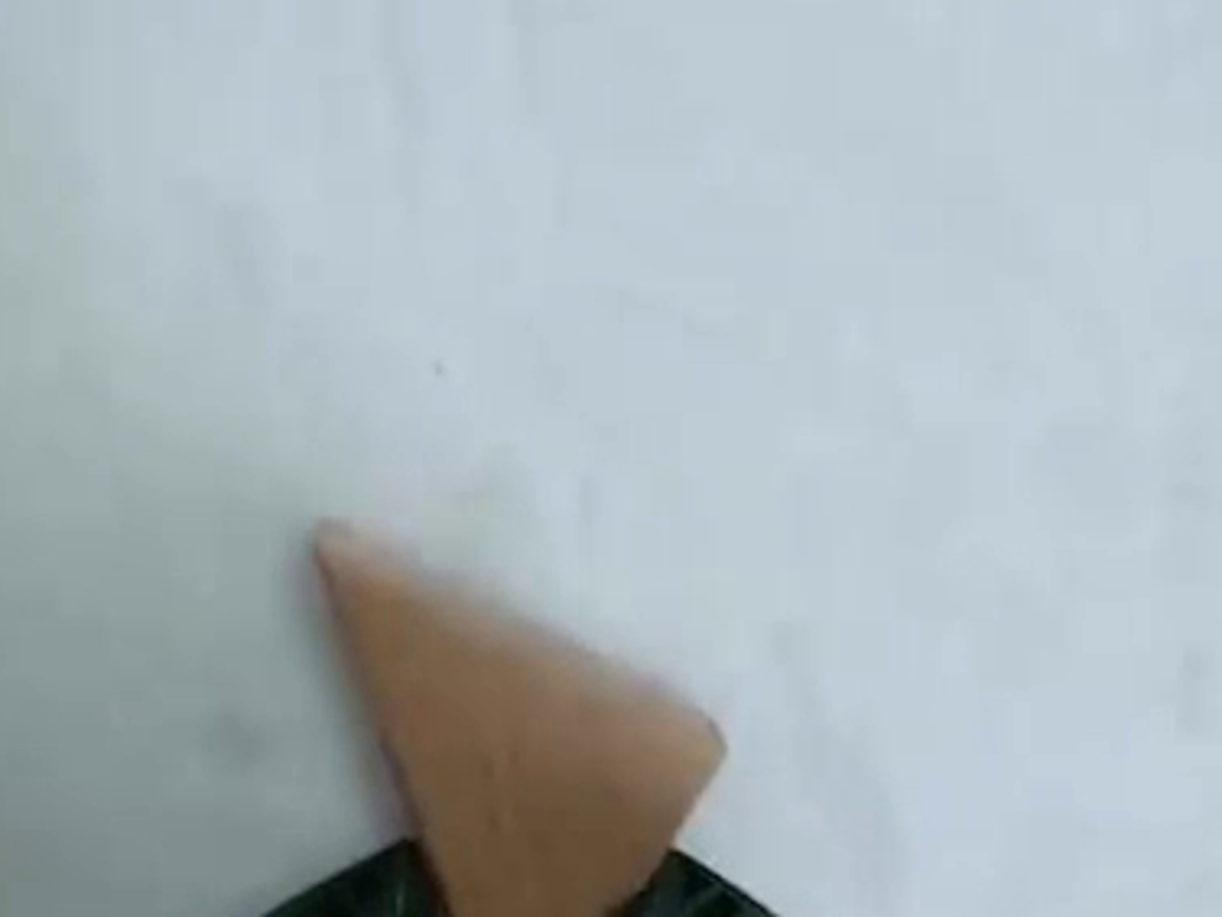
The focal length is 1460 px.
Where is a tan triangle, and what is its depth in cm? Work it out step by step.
Location: (524, 752)
Opposite edges: (404, 809), (685, 699)
Apparent span = √((685 - 404)² + (809 - 699)²) = 302 px
Actual span ≈ 2.4 cm
Distance from the camera = focal length × actual span / apparent span = 1460 × 2.4 / 302 = 11.6 cm
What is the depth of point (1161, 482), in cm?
10.7
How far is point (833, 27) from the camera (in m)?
0.098
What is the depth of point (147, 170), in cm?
10.2
